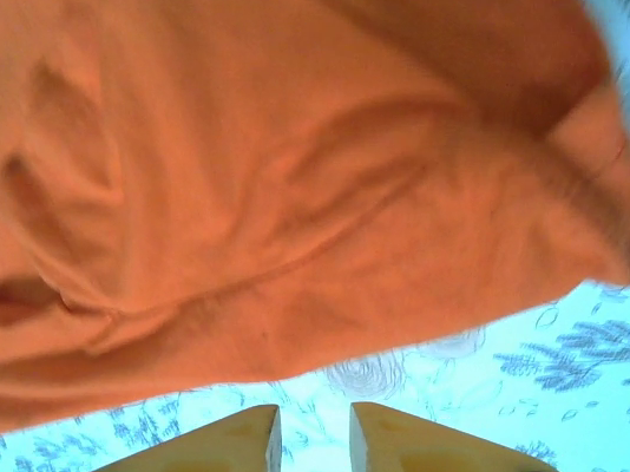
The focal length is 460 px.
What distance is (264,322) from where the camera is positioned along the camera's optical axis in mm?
186

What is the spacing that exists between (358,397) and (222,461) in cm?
13.4

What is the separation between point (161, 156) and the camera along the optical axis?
18.1 cm

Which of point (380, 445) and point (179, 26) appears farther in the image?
point (179, 26)

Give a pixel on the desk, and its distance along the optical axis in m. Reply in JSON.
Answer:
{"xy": [543, 355], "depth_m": 0.164}

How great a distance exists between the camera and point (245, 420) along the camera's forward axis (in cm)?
8.1

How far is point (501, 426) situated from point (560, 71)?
5.12 inches

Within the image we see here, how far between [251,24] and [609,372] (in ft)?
0.56

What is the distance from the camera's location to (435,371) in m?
0.18

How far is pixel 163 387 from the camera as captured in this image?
216 millimetres

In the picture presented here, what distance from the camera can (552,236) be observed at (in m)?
0.13

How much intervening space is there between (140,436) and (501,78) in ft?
0.81

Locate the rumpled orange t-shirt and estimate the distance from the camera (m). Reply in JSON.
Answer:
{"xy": [260, 166], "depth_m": 0.172}

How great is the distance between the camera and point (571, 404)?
0.17m

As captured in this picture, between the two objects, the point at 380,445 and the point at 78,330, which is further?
the point at 78,330

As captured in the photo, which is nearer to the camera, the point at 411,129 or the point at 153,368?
the point at 411,129

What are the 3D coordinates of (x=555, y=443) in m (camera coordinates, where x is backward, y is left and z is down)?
(-0.173, -0.092, 0.079)

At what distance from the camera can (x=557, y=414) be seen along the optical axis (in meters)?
0.17

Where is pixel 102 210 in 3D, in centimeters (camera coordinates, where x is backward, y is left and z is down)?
(-20.7, 9.6, -1.1)
